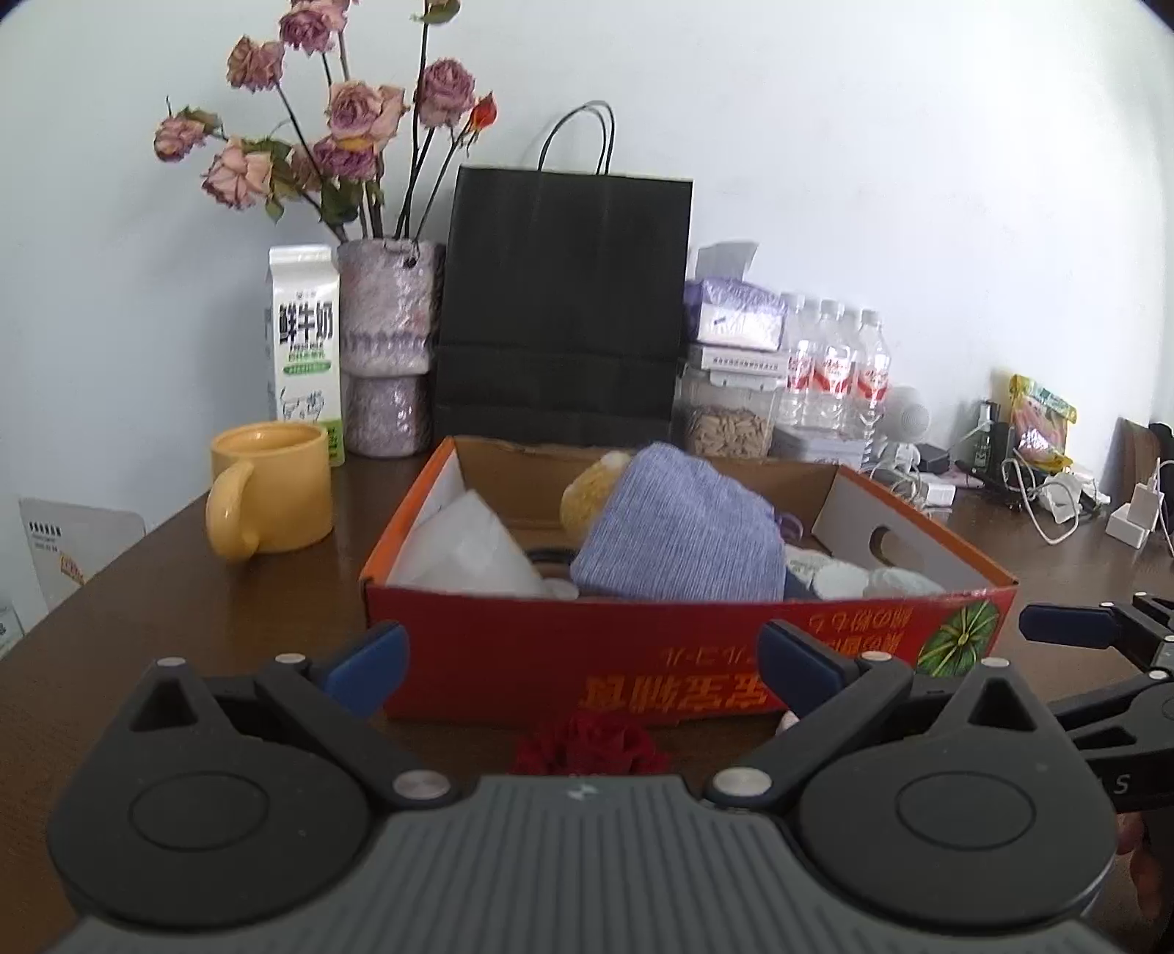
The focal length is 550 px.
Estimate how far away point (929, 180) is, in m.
0.599
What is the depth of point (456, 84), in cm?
39.8
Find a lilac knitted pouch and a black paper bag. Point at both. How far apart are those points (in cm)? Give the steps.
Lilac knitted pouch: at (676, 528), depth ≈ 26.2 cm
Black paper bag: at (562, 307), depth ≈ 54.6 cm
Gap across the image ≈ 21.7 cm
Depth gap = 54.6 - 26.2 = 28.4 cm
Distance = sqrt(gap across the image^2 + depth gap^2) = sqrt(21.7^2 + 28.4^2) = 35.7 cm
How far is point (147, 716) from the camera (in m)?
0.064
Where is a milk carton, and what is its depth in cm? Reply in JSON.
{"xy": [305, 344], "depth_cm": 48.4}
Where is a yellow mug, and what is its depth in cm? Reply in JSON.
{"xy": [268, 487], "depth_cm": 32.9}
